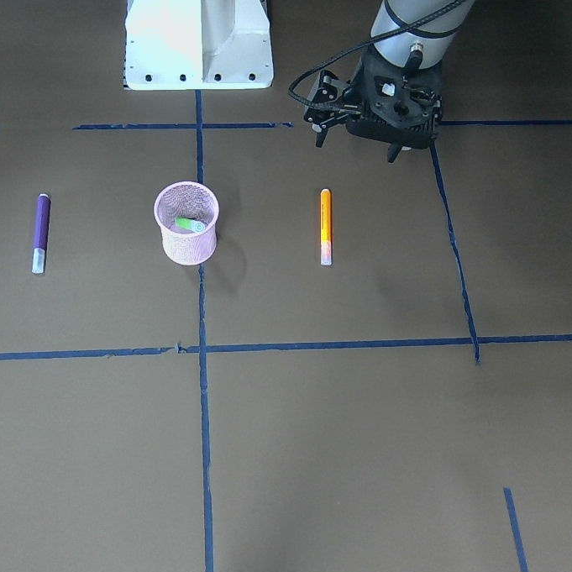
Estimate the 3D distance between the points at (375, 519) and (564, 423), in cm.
30.5
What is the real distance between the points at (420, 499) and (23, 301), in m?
0.617
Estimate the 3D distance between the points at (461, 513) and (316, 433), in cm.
21.0
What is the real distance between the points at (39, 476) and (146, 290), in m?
0.293
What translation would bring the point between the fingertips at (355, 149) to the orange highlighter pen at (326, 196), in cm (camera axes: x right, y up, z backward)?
-0.5, -2.7, -21.9
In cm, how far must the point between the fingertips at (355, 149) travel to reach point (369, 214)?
23.2
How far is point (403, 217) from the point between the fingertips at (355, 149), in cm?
25.7
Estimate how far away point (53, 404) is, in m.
0.791
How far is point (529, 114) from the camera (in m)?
1.039
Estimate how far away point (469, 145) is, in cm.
101.0
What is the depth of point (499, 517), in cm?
75.5
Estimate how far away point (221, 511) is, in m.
0.747
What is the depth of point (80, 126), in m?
0.979
